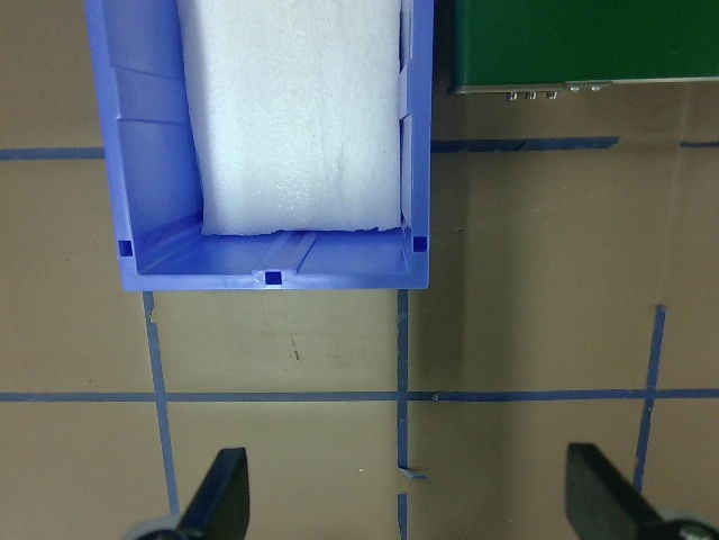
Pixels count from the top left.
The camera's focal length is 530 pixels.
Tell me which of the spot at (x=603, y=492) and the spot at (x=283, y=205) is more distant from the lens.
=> The spot at (x=283, y=205), I'd say.
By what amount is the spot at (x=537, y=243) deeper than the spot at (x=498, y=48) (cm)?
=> About 11.0 cm.
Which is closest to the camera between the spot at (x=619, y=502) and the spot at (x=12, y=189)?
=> The spot at (x=619, y=502), it seems.
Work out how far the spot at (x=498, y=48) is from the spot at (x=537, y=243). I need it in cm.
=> I'd say 18.3 cm.
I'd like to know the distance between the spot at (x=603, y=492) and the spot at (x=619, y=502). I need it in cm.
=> Just about 0.6 cm.
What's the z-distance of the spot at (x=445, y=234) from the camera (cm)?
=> I'd say 47.9 cm.
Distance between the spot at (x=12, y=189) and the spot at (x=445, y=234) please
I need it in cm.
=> Roughly 39.9 cm.
